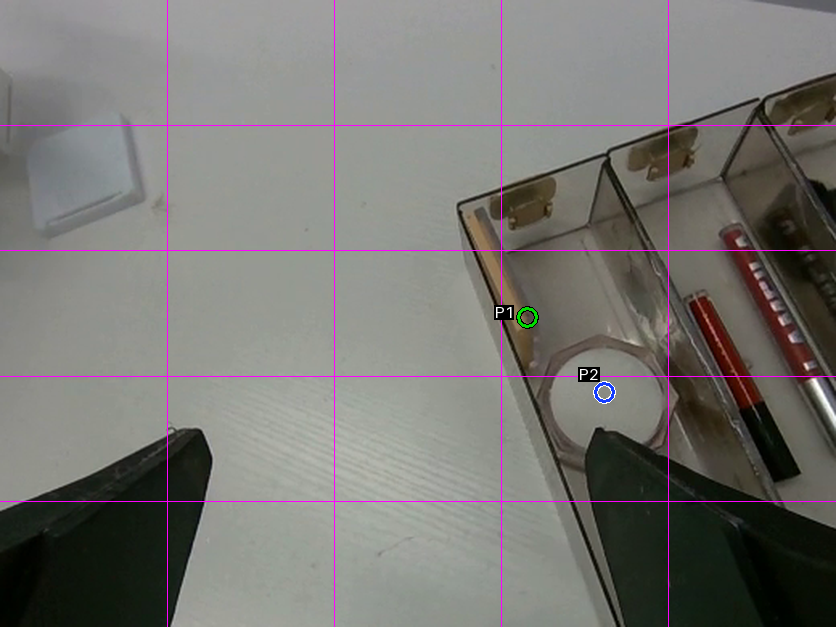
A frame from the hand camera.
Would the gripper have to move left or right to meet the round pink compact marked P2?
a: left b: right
b
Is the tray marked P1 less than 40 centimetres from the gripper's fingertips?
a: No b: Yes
b
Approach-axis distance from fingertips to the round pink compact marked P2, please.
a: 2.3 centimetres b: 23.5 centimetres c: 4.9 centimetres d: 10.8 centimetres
d
